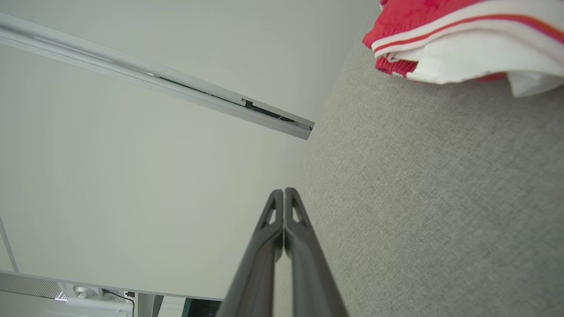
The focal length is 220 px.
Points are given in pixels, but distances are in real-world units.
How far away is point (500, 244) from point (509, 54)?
91 millimetres

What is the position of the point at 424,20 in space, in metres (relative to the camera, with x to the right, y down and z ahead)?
(0.090, -0.097, 0.131)

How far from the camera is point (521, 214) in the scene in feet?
0.333

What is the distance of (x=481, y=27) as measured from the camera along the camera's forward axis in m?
0.094

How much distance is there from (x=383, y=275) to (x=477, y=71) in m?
0.142

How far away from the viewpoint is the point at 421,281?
0.136 metres

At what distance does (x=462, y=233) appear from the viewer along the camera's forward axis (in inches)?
4.84

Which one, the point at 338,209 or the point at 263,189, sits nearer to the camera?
the point at 338,209

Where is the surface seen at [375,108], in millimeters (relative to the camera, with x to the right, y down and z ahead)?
(100, -70, 228)

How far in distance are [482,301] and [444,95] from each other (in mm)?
135

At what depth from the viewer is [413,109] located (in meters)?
0.179

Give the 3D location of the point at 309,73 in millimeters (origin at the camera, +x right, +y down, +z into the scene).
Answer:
(85, -307, 655)

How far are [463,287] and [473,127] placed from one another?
0.315 ft

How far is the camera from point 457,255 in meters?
0.122

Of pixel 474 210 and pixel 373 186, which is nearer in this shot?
pixel 474 210

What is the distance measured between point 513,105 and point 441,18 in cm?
6.4

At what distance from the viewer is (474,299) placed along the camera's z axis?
10.9 centimetres

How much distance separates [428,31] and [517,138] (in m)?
0.079

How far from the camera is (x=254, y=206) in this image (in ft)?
2.770

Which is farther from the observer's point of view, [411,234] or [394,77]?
[394,77]

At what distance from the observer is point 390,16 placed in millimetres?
167

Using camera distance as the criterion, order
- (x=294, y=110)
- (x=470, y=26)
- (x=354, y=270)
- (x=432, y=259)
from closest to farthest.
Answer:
(x=470, y=26)
(x=432, y=259)
(x=354, y=270)
(x=294, y=110)

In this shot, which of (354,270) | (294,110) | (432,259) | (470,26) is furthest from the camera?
(294,110)
